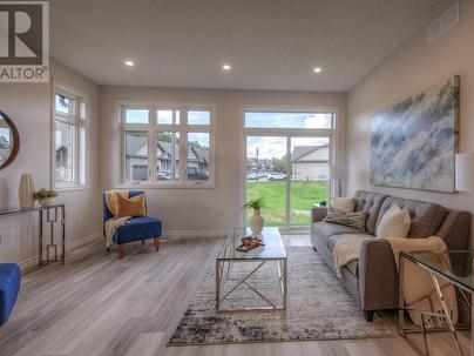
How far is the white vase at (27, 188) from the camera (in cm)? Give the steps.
Endpoints: (26, 173), (26, 208)
True span ≈ 40.4 cm
Span in pixels = 208 - 173 = 35 px
Focal length ≈ 270 px
Depth = focal length · true span / span in pixels = 270 · 40.4 / 35 = 311.7 cm
